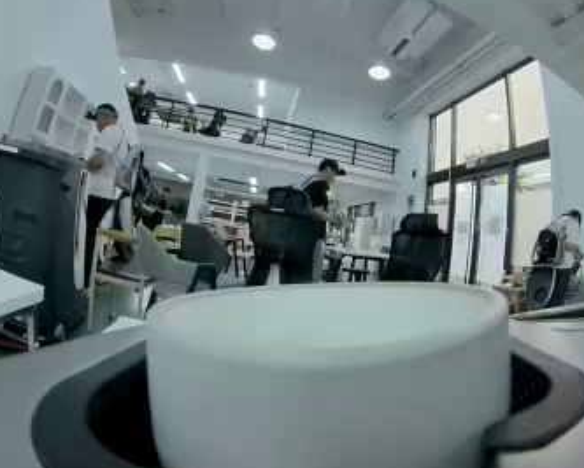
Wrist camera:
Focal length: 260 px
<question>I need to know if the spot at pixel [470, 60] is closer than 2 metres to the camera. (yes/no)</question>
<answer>no</answer>
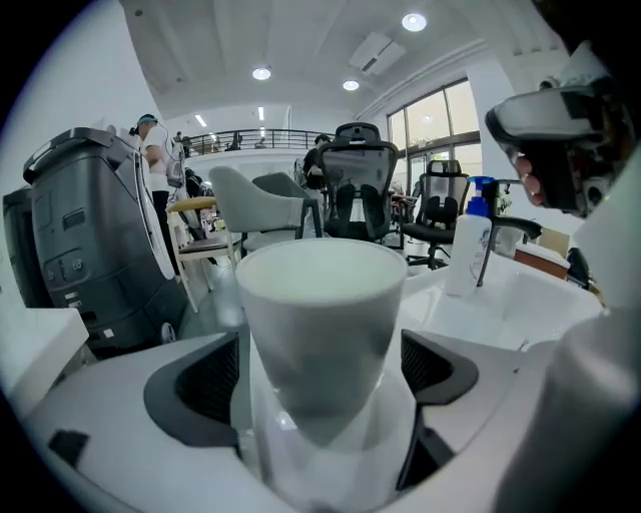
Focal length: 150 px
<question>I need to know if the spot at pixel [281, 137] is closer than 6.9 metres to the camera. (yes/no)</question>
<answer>yes</answer>
